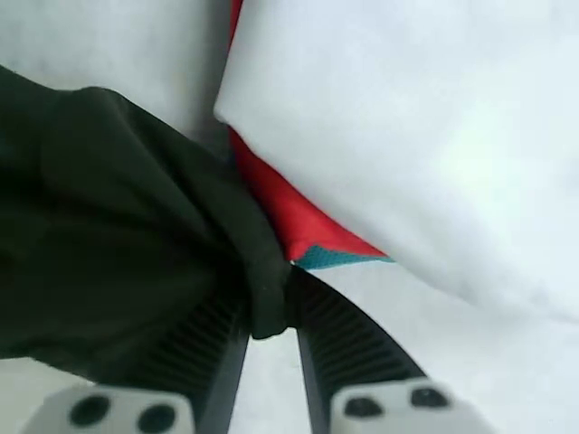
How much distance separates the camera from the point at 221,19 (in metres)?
0.152

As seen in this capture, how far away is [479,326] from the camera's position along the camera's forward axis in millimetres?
174

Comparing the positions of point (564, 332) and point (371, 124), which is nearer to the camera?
point (371, 124)

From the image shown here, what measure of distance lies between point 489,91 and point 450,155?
0.050 ft

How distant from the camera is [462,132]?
0.285 feet

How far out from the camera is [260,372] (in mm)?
171

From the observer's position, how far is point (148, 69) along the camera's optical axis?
153mm

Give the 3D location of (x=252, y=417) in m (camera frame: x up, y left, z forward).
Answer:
(-0.085, 0.019, 0.174)

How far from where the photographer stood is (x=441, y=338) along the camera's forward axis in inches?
6.83

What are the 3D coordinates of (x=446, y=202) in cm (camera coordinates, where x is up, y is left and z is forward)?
(0.3, -3.3, 9.0)

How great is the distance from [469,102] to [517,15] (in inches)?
0.80

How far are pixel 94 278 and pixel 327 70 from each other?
110 millimetres

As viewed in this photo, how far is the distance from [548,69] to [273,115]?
2.31 inches

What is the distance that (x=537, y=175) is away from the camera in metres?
0.089

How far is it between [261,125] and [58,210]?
9.5cm

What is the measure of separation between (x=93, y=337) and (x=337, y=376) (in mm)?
102

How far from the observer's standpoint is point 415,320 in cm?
17.2

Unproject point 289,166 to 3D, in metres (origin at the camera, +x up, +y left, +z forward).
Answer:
(0.012, 0.002, 0.095)

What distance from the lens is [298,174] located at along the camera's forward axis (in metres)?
0.096

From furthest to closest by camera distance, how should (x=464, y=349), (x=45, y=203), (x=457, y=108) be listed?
(x=464, y=349) > (x=45, y=203) > (x=457, y=108)

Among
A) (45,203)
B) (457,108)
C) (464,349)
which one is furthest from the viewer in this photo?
(464,349)

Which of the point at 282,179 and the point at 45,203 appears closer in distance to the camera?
the point at 282,179

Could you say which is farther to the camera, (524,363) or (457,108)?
(524,363)
